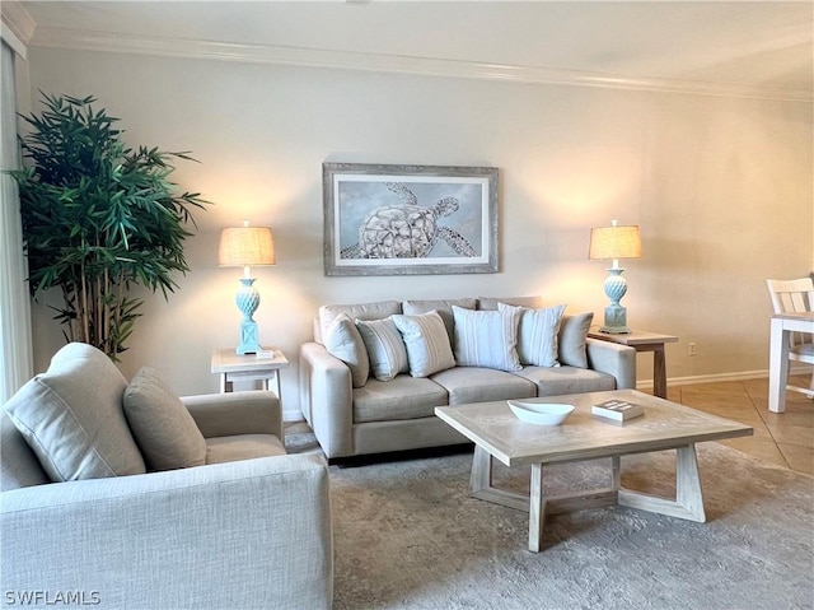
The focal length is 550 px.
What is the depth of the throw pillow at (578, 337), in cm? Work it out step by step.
Endpoints: (581, 313), (576, 367)
Physical size ≈ 37.1 cm
Size in pixels = √((581 − 576)² + (367 − 313)²) = 54 px
Depth = focal length × physical size / size in pixels = 550 × 37.1 / 54 = 377.9 cm
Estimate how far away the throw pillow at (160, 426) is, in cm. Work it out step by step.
Endpoints: (142, 367), (192, 467)
Physical size ≈ 35.9 cm
Size in pixels = √((192 − 142)² + (467 − 367)²) = 112 px
Depth = focal length × physical size / size in pixels = 550 × 35.9 / 112 = 176.3 cm
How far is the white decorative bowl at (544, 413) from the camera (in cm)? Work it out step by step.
Endpoints: (507, 404), (574, 408)
Physical size ≈ 29.1 cm
Size in pixels = √((574 − 507)² + (408 − 404)²) = 67 px
Depth = focal length × physical size / size in pixels = 550 × 29.1 / 67 = 238.9 cm
